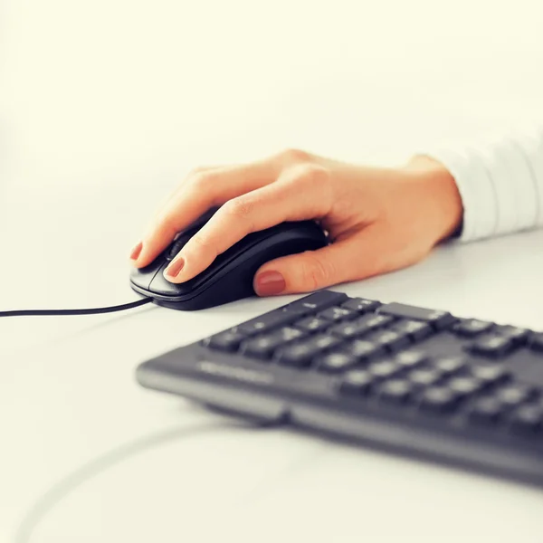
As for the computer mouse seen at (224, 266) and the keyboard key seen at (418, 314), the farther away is the computer mouse.
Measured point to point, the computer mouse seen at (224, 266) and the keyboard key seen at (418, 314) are 14 cm apart.
